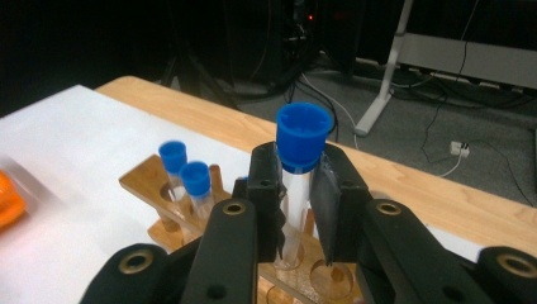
Measured side to side, is the blue cap at pixel (x=303, y=118) larger than 3 centimetres?
Answer: no
The blue-capped test tube at pixel (x=172, y=150) is how far from the blue cap at pixel (x=303, y=118)? Roughly is fine. Write numbers in words.
Answer: twelve centimetres
Depth of the blue cap at pixel (x=303, y=118) from the viewer? Roughly is fine. Write numbers in words.
Answer: seven centimetres
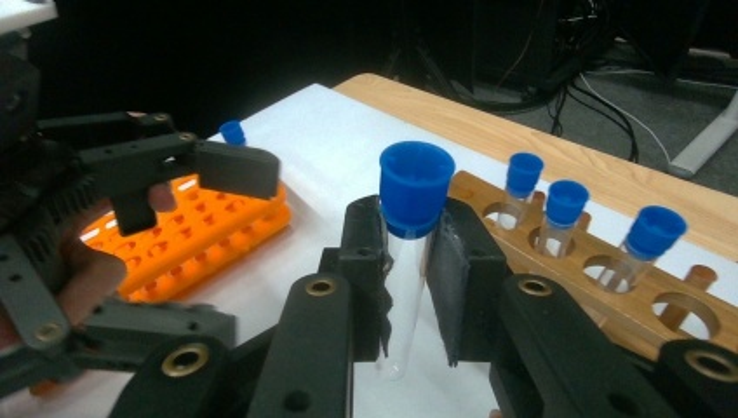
The blue cap at pixel (x=418, y=166) is how far from the blue-capped test tube at pixel (x=660, y=225)? Roughly is fine. Write numbers in words.
Answer: thirteen centimetres
Depth of the orange rack from the viewer? Roughly is fine. Write numbers in words.
Answer: thirty-one centimetres
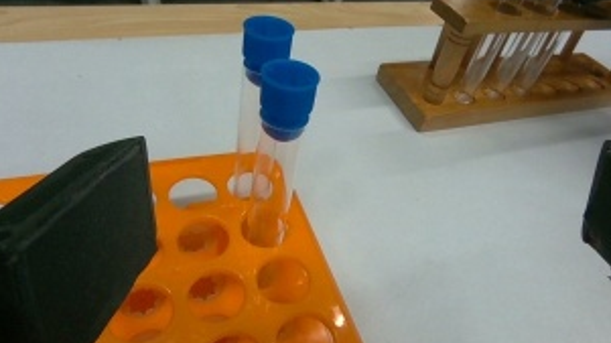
The wooden rack at pixel (x=575, y=86) is how far from the blue-capped test tube at pixel (x=268, y=31)? Roughly is fine. Write numbers in words.
Answer: thirty-four centimetres
Depth of the blue-capped test tube at pixel (x=268, y=31) from the viewer? Roughly is fine. Write numbers in words.
Answer: fourteen centimetres
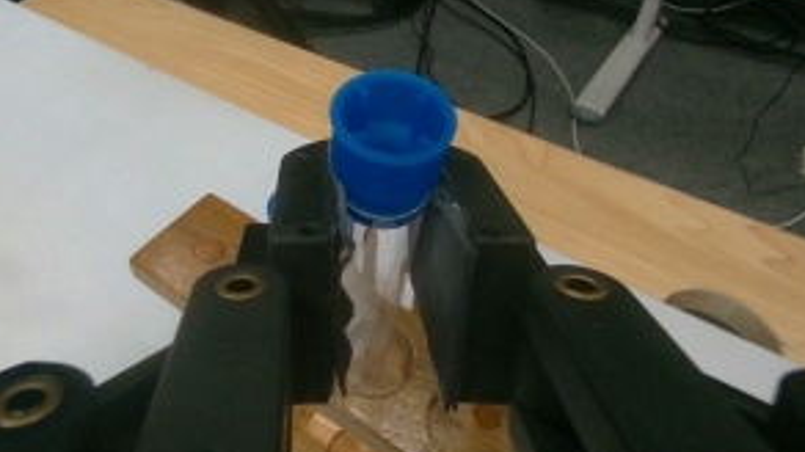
Depth of the blue cap from the viewer? Roughly is fine. Write numbers in words.
Answer: seven centimetres
